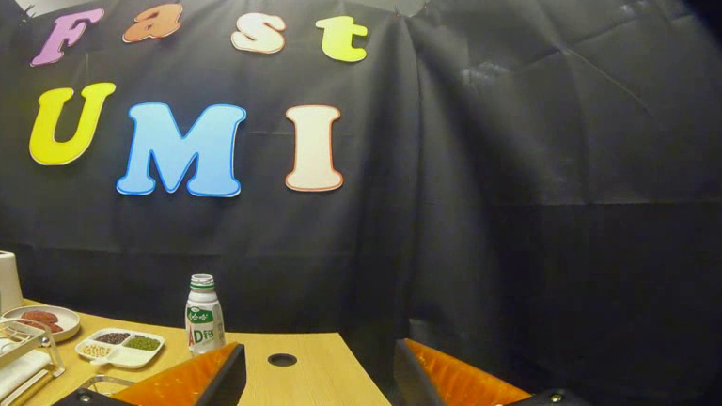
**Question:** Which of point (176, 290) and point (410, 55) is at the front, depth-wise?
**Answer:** point (176, 290)

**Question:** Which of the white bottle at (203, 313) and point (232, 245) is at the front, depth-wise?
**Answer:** white bottle at (203, 313)

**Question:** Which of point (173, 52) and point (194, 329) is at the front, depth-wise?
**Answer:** point (194, 329)

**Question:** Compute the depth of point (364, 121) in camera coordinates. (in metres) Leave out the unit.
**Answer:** 0.956

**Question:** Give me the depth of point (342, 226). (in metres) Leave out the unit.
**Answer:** 0.884

